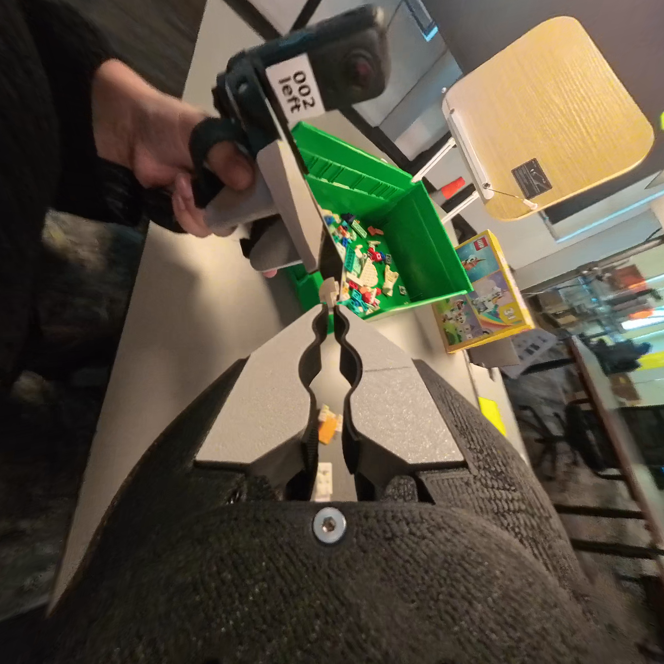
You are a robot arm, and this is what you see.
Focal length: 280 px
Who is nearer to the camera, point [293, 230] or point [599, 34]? point [293, 230]
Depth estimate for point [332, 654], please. around 3.7 cm
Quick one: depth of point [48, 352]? around 30.1 cm
